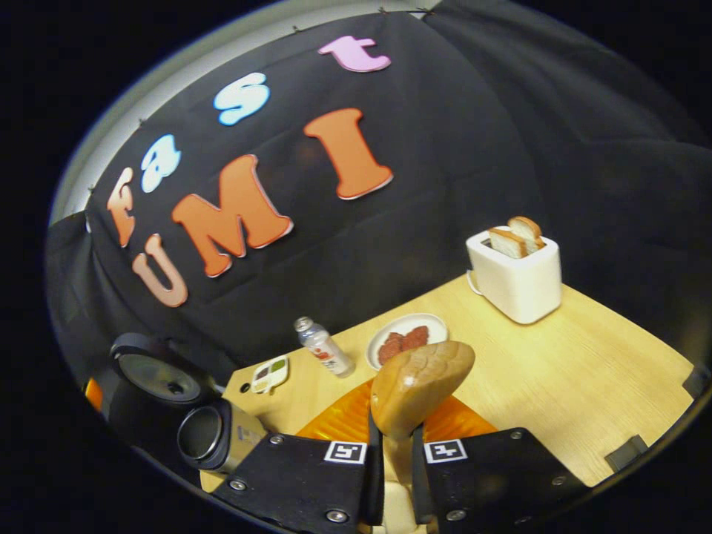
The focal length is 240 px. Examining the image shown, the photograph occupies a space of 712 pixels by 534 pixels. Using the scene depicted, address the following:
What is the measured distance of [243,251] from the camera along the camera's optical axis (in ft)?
2.157

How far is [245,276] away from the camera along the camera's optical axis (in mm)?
695

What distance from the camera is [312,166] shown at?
579 millimetres

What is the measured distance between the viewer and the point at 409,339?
520 mm

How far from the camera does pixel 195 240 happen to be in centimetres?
63.5

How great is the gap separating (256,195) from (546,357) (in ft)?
2.602

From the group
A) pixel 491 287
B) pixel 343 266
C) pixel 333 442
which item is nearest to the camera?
pixel 333 442

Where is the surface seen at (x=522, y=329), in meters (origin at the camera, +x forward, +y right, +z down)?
(0.370, 0.325, 0.143)

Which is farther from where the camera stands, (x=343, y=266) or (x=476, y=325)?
(x=343, y=266)

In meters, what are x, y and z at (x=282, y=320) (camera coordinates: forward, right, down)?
(0.761, -0.252, 0.200)

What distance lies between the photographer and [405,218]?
0.639 metres

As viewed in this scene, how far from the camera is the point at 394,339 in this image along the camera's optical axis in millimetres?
547

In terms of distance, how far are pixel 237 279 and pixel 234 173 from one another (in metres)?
0.365

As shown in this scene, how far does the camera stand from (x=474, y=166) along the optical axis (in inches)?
22.81

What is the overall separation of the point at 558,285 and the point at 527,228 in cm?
13.9

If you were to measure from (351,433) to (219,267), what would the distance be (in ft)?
2.448

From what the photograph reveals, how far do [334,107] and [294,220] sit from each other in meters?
0.384

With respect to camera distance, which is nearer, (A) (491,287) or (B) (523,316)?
(B) (523,316)

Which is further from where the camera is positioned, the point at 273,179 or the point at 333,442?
the point at 273,179

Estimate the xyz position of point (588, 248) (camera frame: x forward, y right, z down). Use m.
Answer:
(0.489, 0.748, -0.079)

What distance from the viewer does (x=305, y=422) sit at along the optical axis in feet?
1.404

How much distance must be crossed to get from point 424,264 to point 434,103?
0.571m

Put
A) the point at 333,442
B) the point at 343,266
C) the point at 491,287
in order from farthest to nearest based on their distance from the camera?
1. the point at 343,266
2. the point at 491,287
3. the point at 333,442
